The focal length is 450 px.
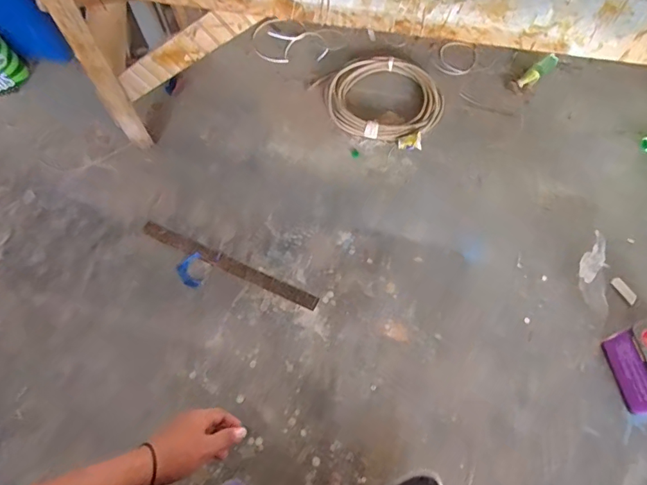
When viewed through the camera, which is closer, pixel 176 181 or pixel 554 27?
pixel 554 27

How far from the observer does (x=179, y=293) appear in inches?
57.92

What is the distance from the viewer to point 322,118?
173.3cm

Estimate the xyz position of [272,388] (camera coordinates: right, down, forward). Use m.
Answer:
(-0.144, 0.426, 1.344)

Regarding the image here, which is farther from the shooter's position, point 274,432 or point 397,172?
point 397,172

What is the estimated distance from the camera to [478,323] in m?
1.381

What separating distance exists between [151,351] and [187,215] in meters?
0.454

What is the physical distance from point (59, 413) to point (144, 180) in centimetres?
76.5

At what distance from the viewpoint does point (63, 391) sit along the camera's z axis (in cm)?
138.5

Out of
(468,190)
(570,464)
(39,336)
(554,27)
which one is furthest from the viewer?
(468,190)

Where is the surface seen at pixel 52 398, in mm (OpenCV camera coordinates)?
(-762, 442, 1380)

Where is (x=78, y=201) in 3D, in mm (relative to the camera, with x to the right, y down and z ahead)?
(-845, -144, 1675)

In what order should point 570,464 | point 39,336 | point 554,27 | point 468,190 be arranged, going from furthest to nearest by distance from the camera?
1. point 468,190
2. point 39,336
3. point 570,464
4. point 554,27

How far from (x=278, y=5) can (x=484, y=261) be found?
988 mm

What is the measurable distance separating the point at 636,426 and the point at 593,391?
0.483 feet

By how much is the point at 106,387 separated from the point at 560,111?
1.856 m

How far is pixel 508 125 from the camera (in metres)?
1.686

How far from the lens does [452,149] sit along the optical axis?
166.0 cm

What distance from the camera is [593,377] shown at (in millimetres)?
1262

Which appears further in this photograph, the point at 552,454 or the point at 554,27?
the point at 552,454

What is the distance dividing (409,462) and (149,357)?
32.33 inches

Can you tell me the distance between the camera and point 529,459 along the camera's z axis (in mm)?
1201

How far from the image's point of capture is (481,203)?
1.603 m
